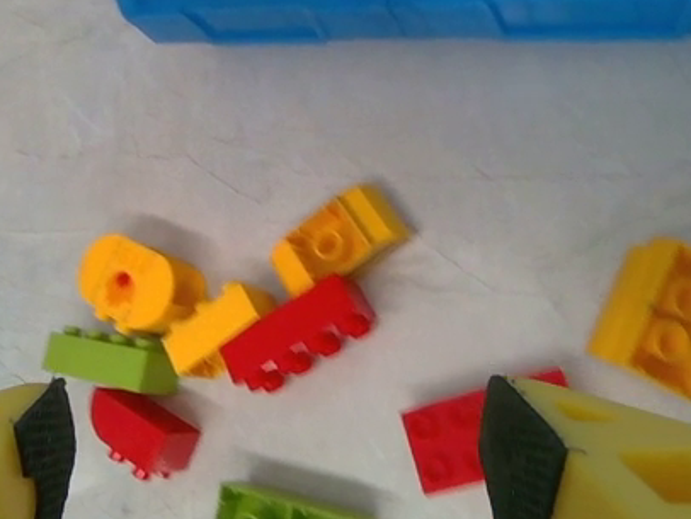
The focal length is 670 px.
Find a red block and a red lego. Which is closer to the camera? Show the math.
Red block: at (308, 330), depth ≈ 28.1 cm
Red lego: at (445, 429), depth ≈ 25.5 cm
Compare the depths: 25.5 < 28.1
Closer: red lego
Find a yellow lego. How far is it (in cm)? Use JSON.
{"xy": [668, 315], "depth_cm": 22.8}
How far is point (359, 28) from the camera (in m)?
0.314
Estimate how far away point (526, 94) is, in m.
0.304
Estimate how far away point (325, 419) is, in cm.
29.6
